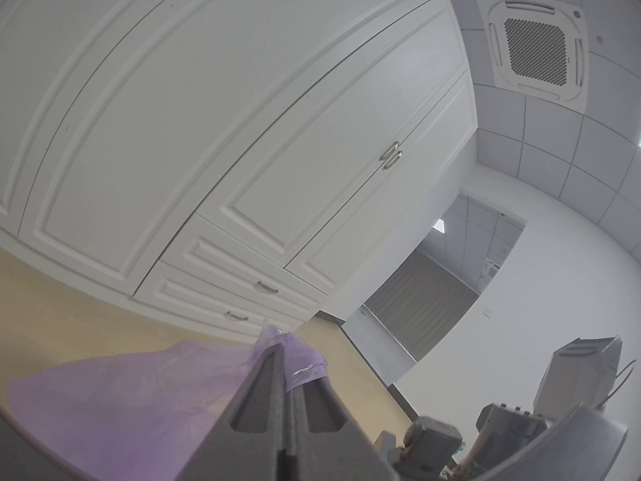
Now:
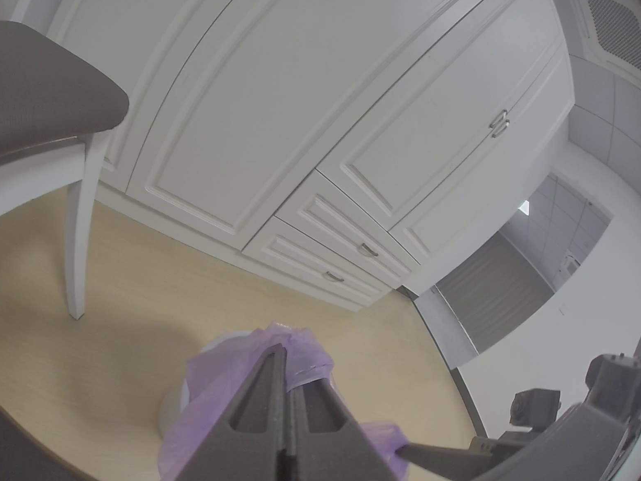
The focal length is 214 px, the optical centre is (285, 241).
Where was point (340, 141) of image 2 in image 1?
[217, 183]
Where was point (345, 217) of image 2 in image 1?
[234, 258]
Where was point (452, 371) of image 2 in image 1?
[388, 388]
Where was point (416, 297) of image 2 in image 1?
[342, 322]
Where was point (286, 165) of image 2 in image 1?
[165, 210]
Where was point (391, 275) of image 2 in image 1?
[299, 309]
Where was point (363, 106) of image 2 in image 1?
[238, 148]
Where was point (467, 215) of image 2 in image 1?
[368, 243]
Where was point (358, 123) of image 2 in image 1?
[234, 165]
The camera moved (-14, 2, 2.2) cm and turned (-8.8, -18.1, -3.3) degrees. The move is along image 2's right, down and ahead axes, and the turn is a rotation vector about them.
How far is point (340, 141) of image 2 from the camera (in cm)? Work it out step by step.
Same point in image 1: (217, 183)
Lens distortion: too large to triangulate
Depth ≈ 51.7 cm
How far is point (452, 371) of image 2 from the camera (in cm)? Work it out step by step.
Same point in image 1: (388, 388)
Lens distortion: too large to triangulate
Depth ≈ 162.5 cm
